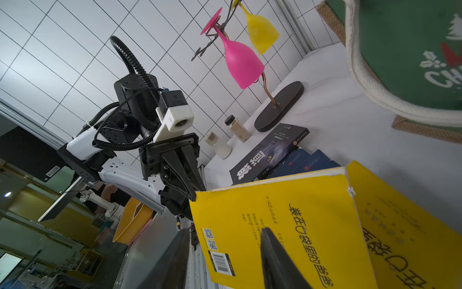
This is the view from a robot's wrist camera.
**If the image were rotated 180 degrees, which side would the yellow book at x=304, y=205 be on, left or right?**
left

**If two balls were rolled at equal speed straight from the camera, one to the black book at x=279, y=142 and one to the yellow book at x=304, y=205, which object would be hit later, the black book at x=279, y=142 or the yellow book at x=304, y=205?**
the black book

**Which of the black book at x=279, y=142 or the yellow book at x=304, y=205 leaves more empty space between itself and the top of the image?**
the yellow book

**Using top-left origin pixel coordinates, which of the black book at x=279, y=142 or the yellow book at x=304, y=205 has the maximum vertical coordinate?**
the yellow book

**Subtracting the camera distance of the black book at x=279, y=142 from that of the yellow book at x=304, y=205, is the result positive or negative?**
negative

